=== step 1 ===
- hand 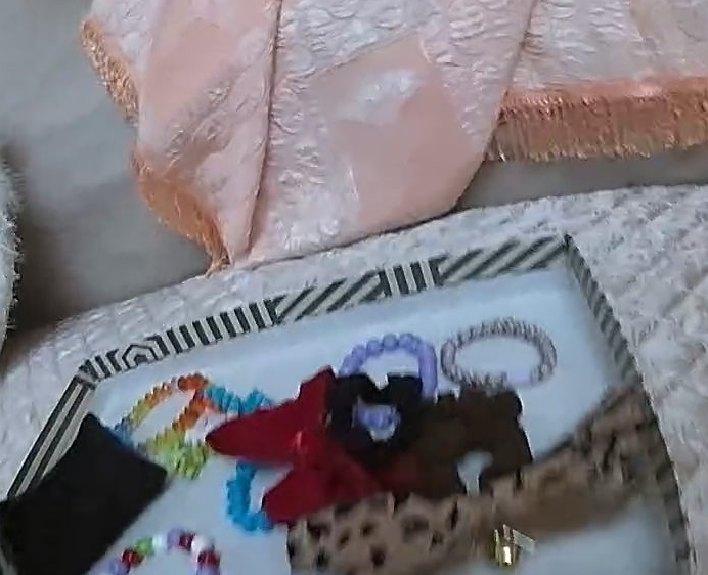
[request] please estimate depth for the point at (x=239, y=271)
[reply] 21.7 inches.
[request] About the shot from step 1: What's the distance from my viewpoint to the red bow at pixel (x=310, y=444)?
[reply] 10.5 inches.
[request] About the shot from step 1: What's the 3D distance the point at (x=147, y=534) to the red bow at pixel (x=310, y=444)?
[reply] 4.1 inches.
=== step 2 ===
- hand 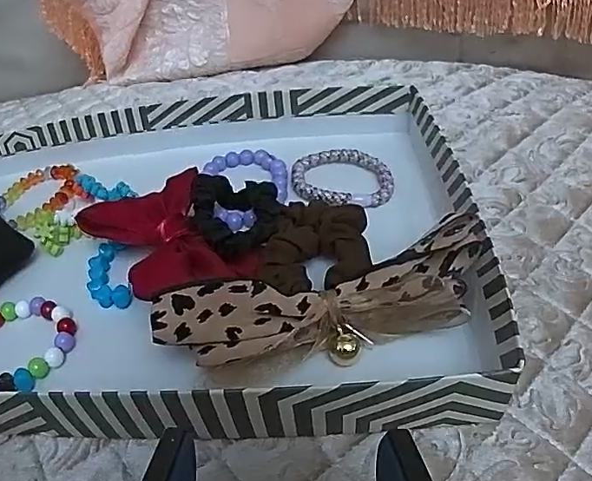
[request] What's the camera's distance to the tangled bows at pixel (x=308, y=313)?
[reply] 8.4 inches.
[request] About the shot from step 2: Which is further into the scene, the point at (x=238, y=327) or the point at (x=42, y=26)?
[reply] The point at (x=42, y=26).
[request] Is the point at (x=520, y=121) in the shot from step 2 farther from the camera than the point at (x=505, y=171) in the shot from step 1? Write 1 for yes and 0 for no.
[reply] 0
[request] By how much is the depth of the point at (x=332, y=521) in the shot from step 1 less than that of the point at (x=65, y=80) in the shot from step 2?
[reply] 13.3 inches.
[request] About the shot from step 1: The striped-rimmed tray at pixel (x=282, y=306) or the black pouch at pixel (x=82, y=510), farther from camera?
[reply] The striped-rimmed tray.
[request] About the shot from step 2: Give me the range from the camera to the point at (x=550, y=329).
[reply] 8.8 inches.
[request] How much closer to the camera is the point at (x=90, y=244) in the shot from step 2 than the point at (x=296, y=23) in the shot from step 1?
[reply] 7.4 inches.
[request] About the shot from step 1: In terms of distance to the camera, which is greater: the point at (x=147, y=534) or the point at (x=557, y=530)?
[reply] The point at (x=147, y=534).
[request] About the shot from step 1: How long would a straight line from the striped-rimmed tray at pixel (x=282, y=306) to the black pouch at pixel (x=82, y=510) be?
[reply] 6.7 inches.
